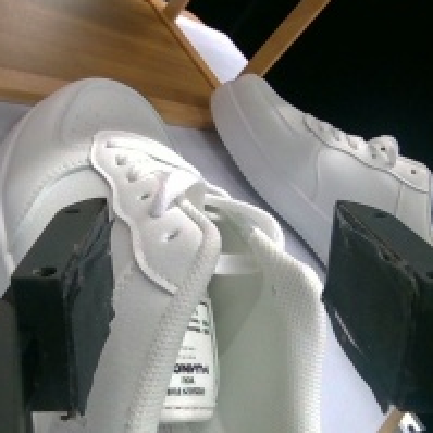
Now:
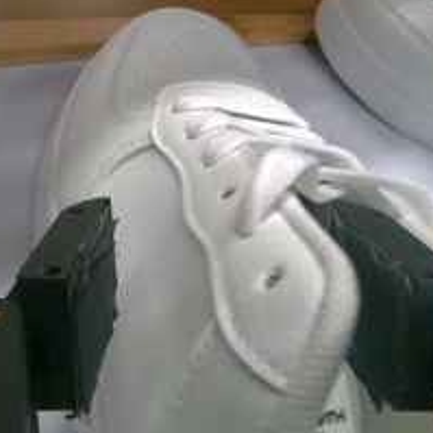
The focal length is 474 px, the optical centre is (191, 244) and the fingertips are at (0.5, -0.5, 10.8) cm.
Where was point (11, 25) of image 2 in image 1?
out of view
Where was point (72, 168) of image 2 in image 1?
[21, 176]
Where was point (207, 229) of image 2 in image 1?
[130, 215]
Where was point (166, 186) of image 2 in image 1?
[99, 192]
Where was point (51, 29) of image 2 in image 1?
[1, 75]
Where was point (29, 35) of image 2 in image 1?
out of view
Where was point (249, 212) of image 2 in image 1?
[158, 205]
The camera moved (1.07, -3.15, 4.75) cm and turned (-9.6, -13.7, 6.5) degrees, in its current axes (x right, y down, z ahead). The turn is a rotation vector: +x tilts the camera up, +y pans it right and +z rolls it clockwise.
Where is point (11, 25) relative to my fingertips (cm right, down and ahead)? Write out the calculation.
Match in image 1: out of view, so can't triangulate
Depth by eye ≈ 22.9 cm
Right of the camera ≈ -8.8 cm
Down from the camera ≈ -10.7 cm
Offset = (right, down, depth) - fingertips = (-8.8, -10.7, 22.9) - (0.5, -0.5, 10.8) = (-9.3, -10.2, 12.1) cm
Would the fingertips close on that exact spot? no
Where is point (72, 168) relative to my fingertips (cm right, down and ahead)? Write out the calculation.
Match in image 1: (21, 176)
Lens distortion: small
Corrected for the turn = (21, 176) rotated by (9.6, 13.7, -6.5) degrees = (127, 112)
Parallax in y = 112 - 168 = -56 px
Pixels from centre = 112 - 244 = -132 px
Depth = (focal length * move down - pixels from centre * move ahead) / parallax = (474 * (-3.15) - (-132) * 4.75) / (-56) = (-1493.1 - (-627)) / (-56) = -866.1 / (-56) = 15.5 cm
Right of the camera = (x - centre x) * depth / focal length = (72 - 191) * 15.5 / 474 = -3.9 cm
Down from the camera = (y - centre y) * depth / focal length = (168 - 244) * 15.5 / 474 = -2.5 cm
Offset = (right, down, depth) - fingertips = (-3.9, -2.5, 15.5) - (0.5, -0.5, 10.8) = (-4.4, -2.0, 4.7) cm
Would the fingertips close on that exact spot? no
